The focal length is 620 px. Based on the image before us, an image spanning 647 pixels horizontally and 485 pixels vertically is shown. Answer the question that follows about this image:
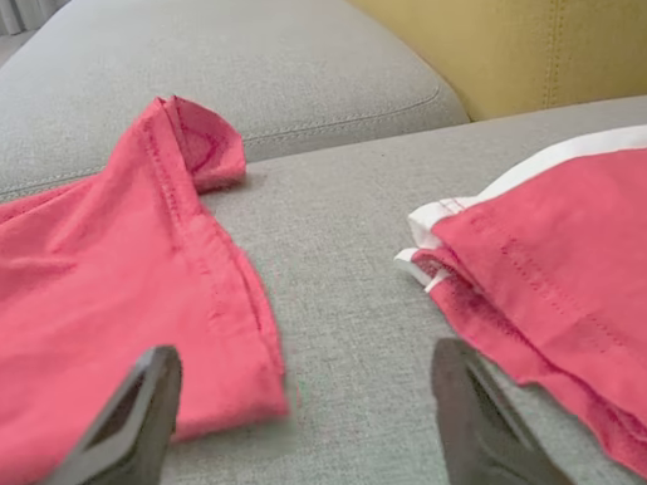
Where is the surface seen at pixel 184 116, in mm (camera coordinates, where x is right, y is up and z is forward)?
(-79, 71, 357)

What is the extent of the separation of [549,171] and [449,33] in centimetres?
47.3

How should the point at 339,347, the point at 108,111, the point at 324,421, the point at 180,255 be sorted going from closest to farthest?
the point at 324,421
the point at 339,347
the point at 180,255
the point at 108,111

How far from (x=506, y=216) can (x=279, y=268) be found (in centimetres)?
9.2

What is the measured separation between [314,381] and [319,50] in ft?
1.711

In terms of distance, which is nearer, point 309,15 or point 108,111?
point 108,111

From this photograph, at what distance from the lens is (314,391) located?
0.631 ft

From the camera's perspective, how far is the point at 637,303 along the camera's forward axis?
0.185 m

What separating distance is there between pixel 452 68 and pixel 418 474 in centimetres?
56.0

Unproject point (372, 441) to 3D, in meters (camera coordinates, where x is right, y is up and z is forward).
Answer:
(0.014, -0.057, 0.174)

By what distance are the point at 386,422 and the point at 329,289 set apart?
72mm

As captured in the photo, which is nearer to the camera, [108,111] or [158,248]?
[158,248]

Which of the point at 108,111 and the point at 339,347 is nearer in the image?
the point at 339,347

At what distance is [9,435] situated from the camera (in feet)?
0.599

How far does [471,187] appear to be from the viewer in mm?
306

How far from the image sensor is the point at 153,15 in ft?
2.940

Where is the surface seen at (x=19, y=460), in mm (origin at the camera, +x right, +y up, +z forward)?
(-90, -64, 173)

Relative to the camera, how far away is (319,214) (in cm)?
29.9

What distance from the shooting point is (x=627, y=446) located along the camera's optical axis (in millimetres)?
161

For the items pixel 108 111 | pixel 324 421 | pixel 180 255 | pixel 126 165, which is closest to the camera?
pixel 324 421

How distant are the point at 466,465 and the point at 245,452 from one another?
0.343 feet

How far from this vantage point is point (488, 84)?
59.5cm

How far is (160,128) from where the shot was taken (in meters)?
0.333
